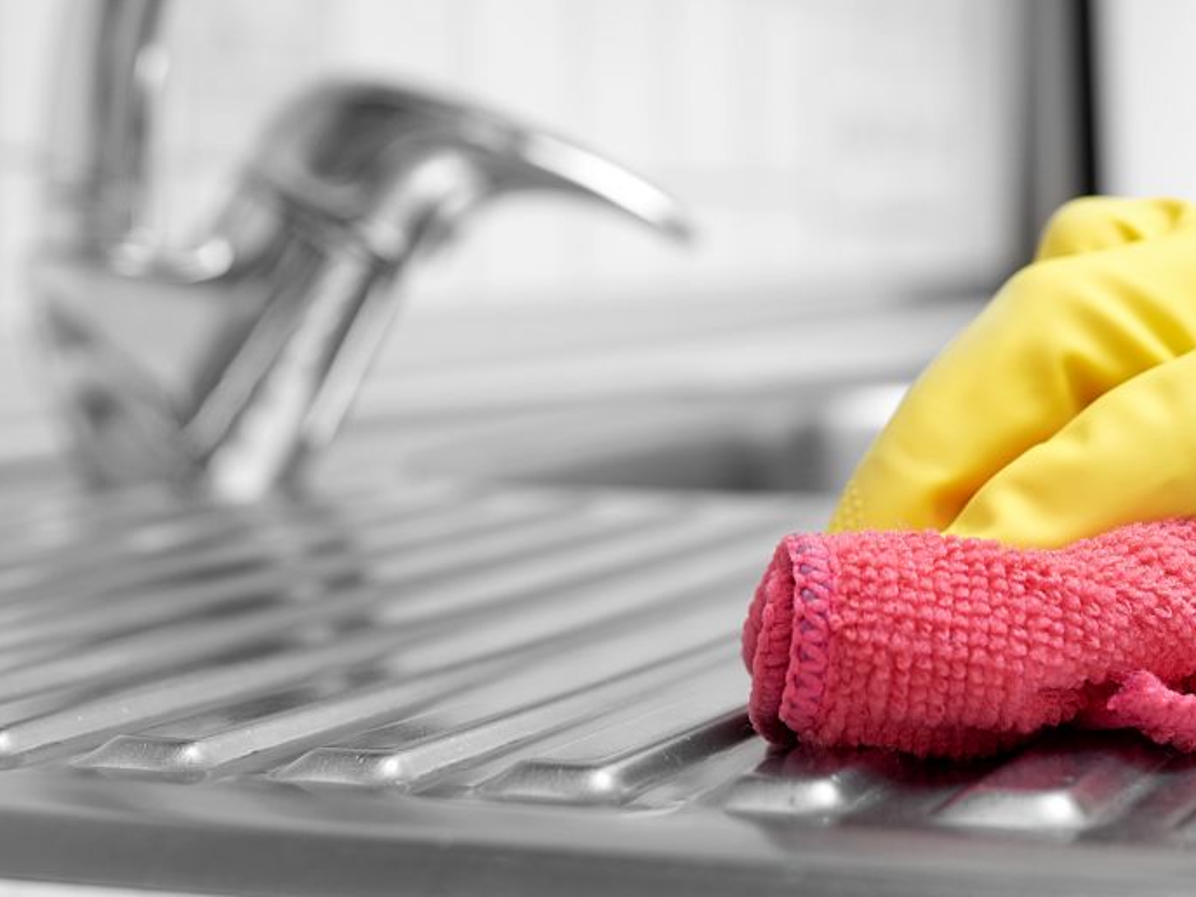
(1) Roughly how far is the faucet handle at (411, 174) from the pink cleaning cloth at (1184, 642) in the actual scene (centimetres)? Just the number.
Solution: 44.5
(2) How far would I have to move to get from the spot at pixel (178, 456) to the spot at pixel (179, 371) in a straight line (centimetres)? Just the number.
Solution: 2.2
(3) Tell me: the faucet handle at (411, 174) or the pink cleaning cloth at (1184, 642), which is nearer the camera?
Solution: pink cleaning cloth
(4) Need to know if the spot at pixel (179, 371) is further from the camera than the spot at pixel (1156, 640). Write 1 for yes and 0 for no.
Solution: 1
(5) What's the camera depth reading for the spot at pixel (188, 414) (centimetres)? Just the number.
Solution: 92.3
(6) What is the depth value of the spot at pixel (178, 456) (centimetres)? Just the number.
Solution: 92.5
